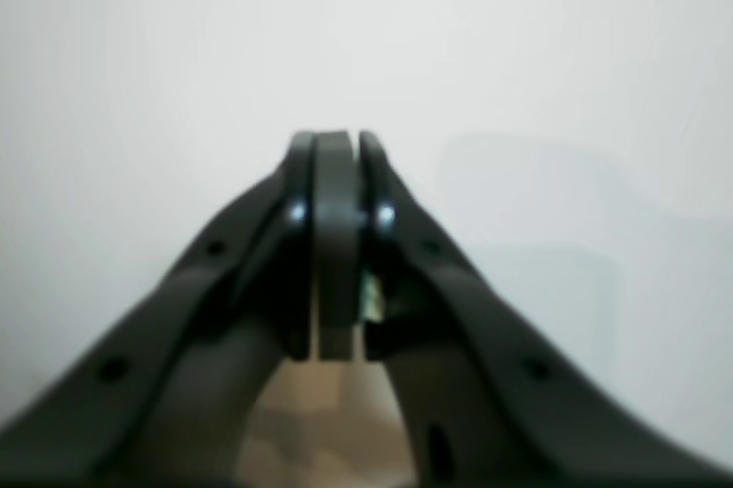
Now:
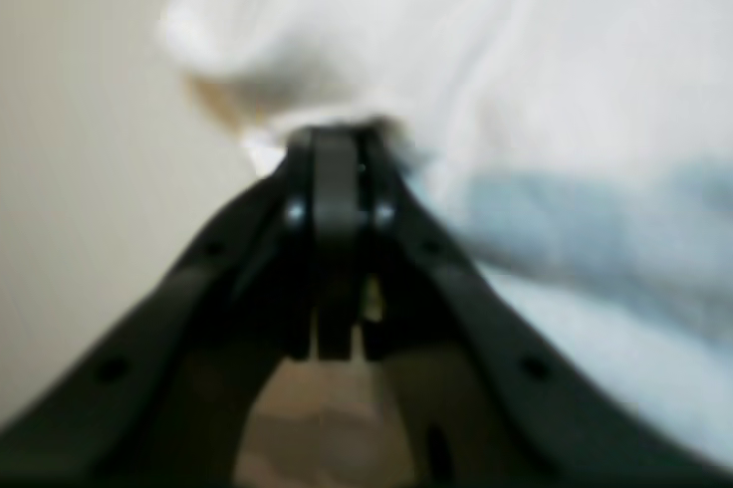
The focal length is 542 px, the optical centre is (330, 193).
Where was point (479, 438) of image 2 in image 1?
on the gripper
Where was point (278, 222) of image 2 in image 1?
on the gripper
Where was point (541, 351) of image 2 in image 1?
on the gripper
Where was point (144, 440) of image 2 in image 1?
on the gripper
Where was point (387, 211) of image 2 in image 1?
on the gripper
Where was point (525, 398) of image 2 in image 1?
on the gripper
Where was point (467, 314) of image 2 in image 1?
on the gripper
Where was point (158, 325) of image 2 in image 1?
on the gripper
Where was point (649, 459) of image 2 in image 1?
on the gripper
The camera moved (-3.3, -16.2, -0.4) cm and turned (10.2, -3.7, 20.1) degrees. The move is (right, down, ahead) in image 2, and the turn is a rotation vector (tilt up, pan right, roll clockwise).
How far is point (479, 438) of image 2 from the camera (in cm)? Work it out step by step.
Match in image 1: it moves with the camera, so can't triangulate
Depth ~ 6.5 cm
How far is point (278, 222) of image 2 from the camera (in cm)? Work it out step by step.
Match in image 1: it moves with the camera, so can't triangulate
Depth ~ 9.5 cm
